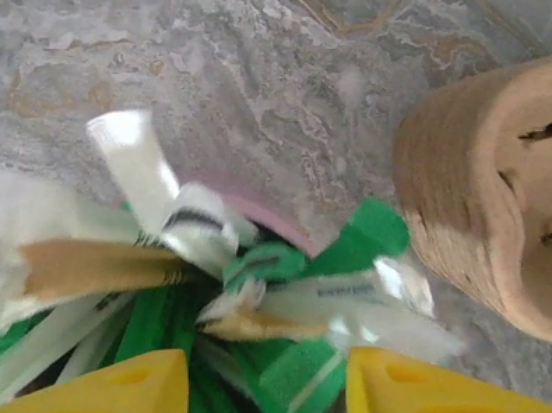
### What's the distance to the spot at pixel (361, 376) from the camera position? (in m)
0.082 m

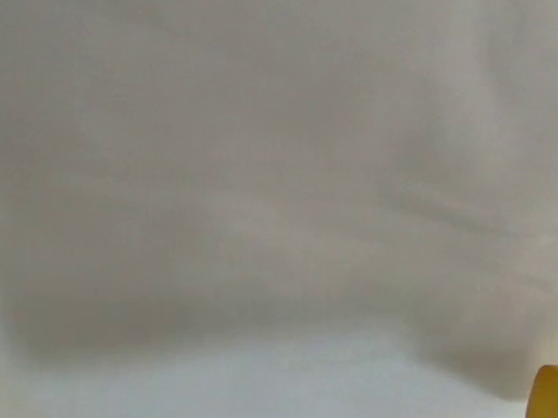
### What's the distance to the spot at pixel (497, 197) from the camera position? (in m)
0.099 m

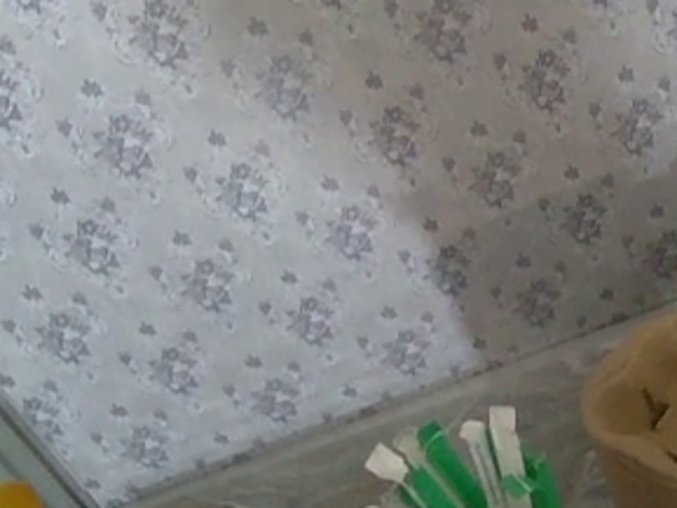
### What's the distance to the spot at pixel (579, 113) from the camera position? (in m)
0.665 m

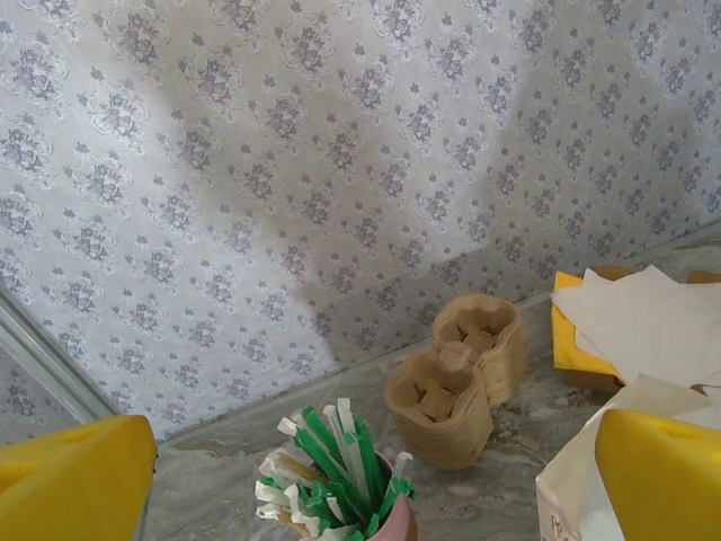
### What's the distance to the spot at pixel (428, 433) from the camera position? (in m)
0.487 m

